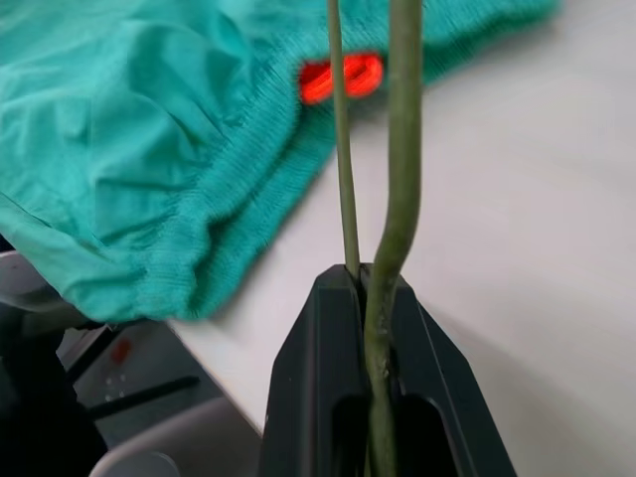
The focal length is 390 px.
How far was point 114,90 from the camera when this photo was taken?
0.173 metres

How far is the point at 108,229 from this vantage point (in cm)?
15.9

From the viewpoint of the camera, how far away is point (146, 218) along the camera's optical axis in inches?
6.35

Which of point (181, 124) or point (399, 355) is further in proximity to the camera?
point (181, 124)

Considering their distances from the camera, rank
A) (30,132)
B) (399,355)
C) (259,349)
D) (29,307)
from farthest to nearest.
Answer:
(29,307), (30,132), (259,349), (399,355)

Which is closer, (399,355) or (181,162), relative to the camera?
(399,355)

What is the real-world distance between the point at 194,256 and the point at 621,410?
0.149 m

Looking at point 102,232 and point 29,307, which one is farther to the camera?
point 29,307

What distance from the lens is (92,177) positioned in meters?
0.162

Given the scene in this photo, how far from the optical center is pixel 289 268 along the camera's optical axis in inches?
6.28

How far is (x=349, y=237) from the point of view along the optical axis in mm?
98

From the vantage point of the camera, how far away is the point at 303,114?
17.2 centimetres

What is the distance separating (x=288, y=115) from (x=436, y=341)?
0.410ft

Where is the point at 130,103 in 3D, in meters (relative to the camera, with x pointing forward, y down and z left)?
(0.171, -0.058, 0.080)

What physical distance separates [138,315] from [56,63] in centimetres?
18.4

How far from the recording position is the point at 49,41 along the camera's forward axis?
0.256 m

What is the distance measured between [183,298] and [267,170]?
6.2cm

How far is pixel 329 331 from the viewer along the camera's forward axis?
0.066m

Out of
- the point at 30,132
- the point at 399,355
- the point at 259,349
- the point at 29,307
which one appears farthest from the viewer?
the point at 29,307

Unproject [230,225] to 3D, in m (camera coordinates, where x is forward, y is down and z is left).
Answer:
(0.164, -0.005, 0.035)

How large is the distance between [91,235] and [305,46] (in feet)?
0.394

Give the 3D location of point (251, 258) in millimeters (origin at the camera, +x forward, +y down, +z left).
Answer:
(161, 9, 25)

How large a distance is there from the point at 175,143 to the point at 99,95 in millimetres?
43
